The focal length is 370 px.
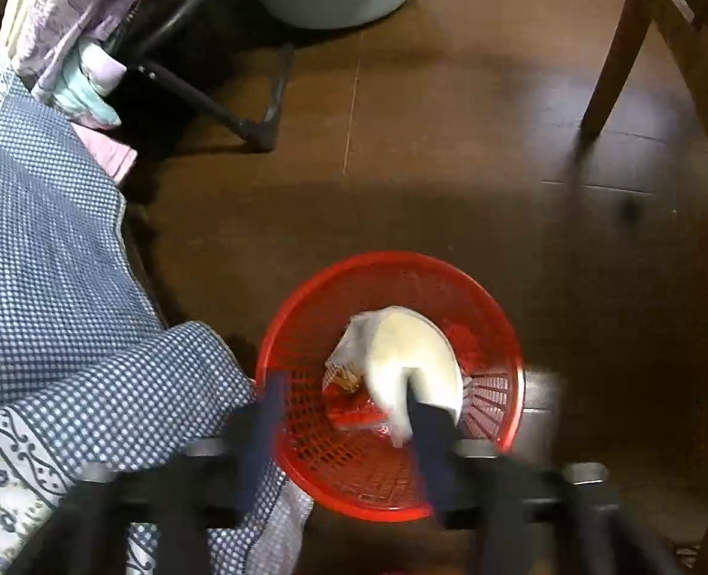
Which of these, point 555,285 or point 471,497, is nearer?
point 471,497

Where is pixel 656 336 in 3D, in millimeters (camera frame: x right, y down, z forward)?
(395, 64, 359)

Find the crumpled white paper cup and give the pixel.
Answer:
(412, 357)

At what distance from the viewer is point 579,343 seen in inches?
15.32

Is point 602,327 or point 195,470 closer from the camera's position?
point 195,470

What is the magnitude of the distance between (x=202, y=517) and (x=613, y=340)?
47.7 cm

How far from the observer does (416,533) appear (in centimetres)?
38.5

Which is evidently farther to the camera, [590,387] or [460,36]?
[460,36]

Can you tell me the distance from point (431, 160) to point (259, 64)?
417 millimetres

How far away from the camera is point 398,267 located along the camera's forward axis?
0.287 m

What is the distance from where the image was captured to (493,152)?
46.7cm

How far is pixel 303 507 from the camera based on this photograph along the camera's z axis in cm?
31.5

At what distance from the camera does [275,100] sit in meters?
0.569

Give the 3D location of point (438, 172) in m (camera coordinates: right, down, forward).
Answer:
(0.117, -0.156, 0.481)

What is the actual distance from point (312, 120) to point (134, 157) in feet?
0.950

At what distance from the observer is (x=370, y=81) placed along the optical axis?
544 millimetres

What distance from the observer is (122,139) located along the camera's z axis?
0.527 metres

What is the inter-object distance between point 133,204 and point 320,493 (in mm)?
631
